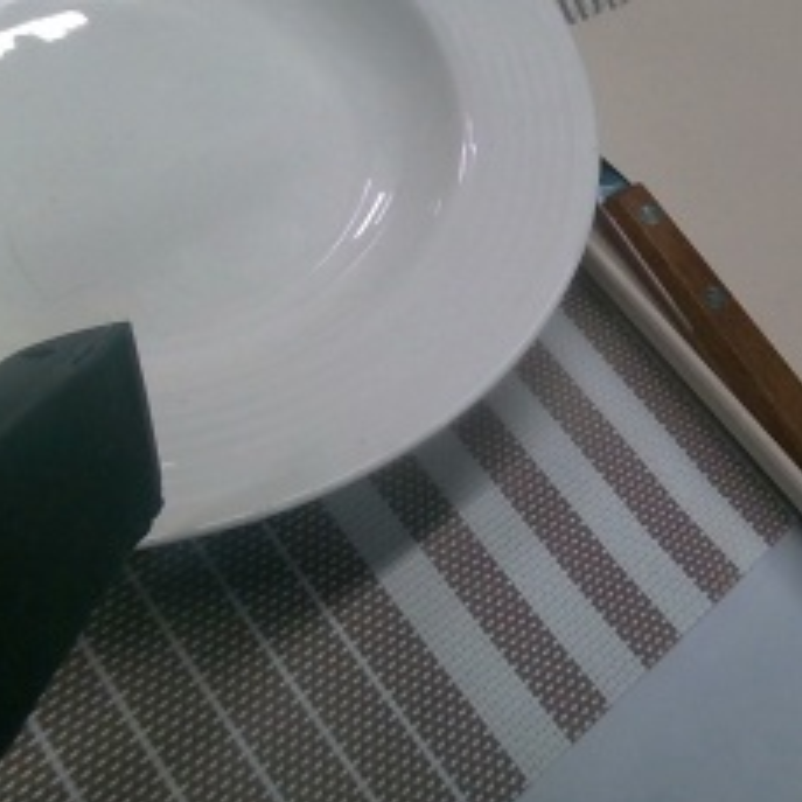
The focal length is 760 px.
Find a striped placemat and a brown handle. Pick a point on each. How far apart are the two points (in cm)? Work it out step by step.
Striped placemat: at (344, 663), depth ≈ 14.6 cm
Brown handle: at (716, 323), depth ≈ 18.7 cm
Gap in the image plane ≈ 10.9 cm
Depth gap = 18.7 − 14.6 = 4.1 cm
Straight-line distance = √(gap in the image plane² + depth gap²) = √(10.9² + 4.1²) = 11.6 cm
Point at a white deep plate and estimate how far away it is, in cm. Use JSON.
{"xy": [278, 180], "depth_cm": 18.2}
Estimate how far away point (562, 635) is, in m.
0.159
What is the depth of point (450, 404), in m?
0.138
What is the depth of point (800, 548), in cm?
18.3
